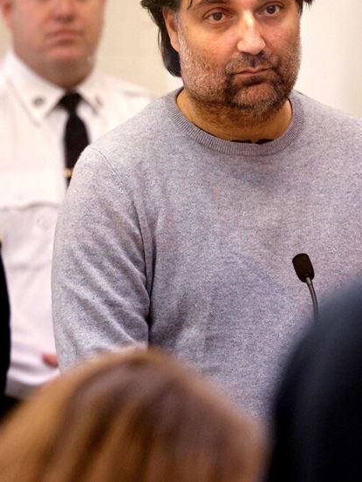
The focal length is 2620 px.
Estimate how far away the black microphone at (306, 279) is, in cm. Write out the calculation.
Opposite edges: (293, 255), (318, 315)
Real size across the line of sight ≈ 10.8 cm
Size in pixels = √((318 − 293)² + (315 − 255)²) = 65 px
Distance = focal length × real size / size in pixels = 2620 × 10.8 / 65 = 435.3 cm
